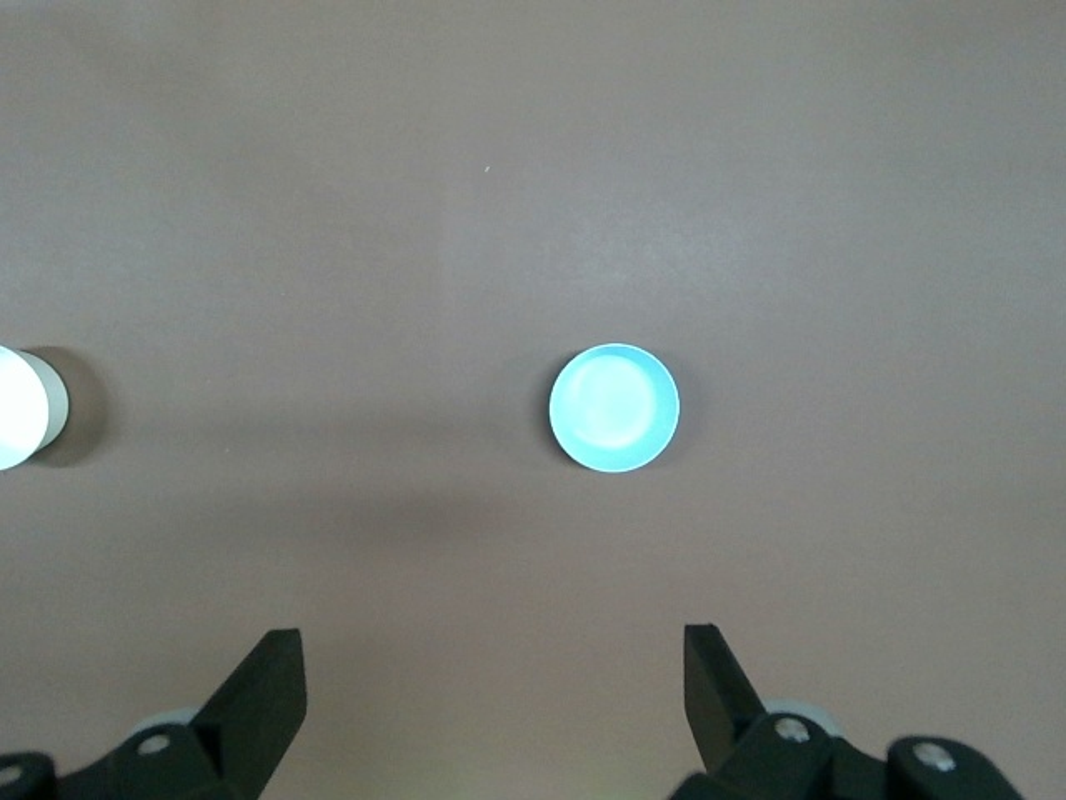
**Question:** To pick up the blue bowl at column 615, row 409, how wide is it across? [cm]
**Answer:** about 12.5 cm

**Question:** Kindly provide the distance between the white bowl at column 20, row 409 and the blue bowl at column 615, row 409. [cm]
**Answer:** about 56.0 cm

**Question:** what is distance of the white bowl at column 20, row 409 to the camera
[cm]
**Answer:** about 59.5 cm

